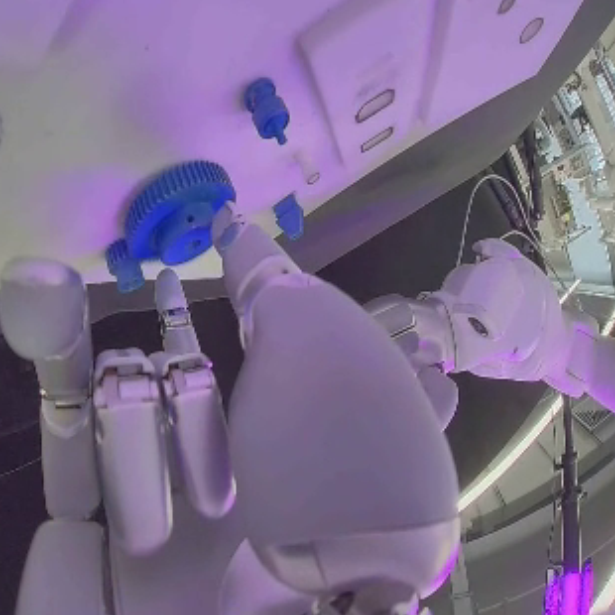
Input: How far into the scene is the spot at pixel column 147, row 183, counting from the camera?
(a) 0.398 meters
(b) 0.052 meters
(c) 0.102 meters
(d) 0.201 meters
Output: (c)
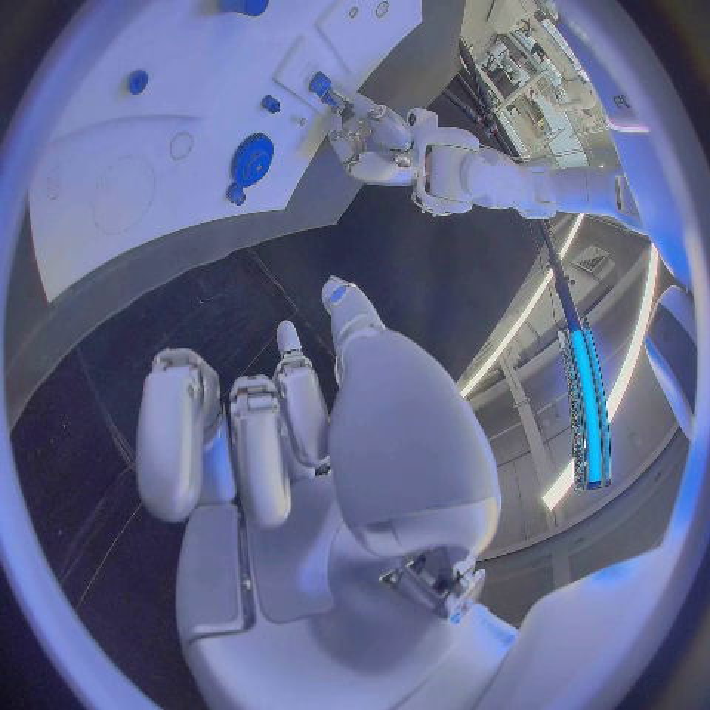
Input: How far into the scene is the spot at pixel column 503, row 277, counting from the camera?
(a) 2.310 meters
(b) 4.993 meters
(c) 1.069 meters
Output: (c)
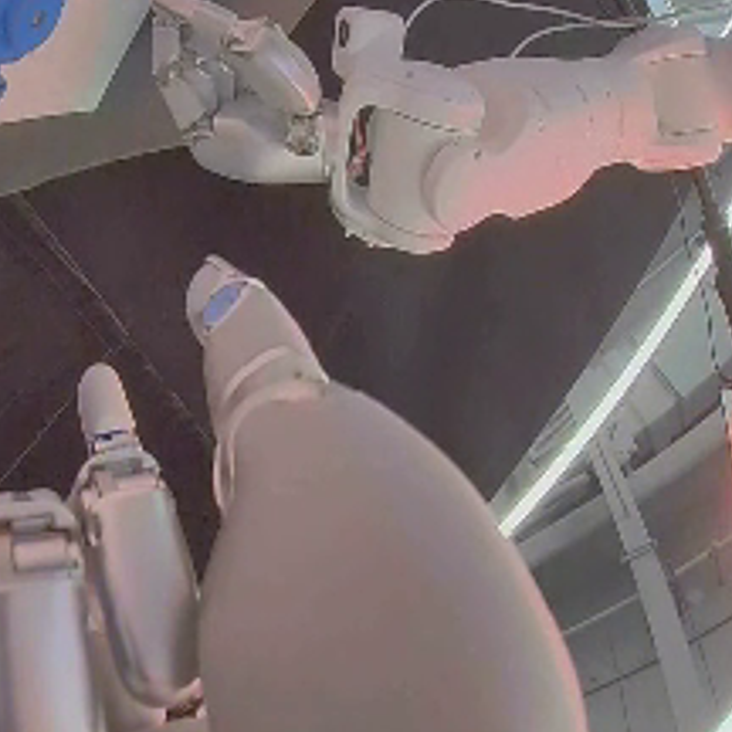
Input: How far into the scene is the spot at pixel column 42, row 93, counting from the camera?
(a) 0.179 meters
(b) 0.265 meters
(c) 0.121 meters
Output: (b)
